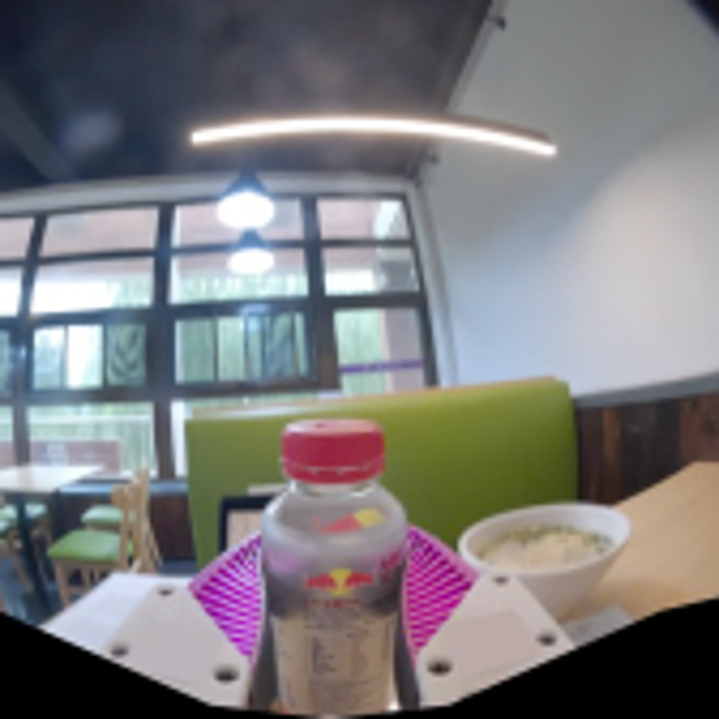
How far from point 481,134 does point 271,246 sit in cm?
244.9

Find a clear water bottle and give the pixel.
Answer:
[335, 567]

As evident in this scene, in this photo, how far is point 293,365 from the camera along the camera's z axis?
3007 mm

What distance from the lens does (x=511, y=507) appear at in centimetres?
106.2

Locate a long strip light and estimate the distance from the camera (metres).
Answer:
[374,126], 0.966 metres

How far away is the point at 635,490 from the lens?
846mm

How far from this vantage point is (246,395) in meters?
2.876

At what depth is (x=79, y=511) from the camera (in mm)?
1966

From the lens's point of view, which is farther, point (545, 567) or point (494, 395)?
point (494, 395)

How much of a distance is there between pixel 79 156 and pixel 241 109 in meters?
1.486

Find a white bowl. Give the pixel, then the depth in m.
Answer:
[545, 549], 0.328 m

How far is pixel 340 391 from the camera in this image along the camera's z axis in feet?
9.977

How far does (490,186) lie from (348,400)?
5.783 feet

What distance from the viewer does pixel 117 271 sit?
2677mm

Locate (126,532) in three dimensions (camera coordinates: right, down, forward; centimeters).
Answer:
(-99.1, 73.8, 124.4)

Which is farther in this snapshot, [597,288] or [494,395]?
[597,288]

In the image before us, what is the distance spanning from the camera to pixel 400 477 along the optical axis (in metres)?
1.049

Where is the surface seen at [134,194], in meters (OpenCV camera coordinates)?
(-1.996, -1.539, 2.699)

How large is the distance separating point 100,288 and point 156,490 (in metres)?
1.762

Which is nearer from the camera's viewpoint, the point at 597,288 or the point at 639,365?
the point at 639,365
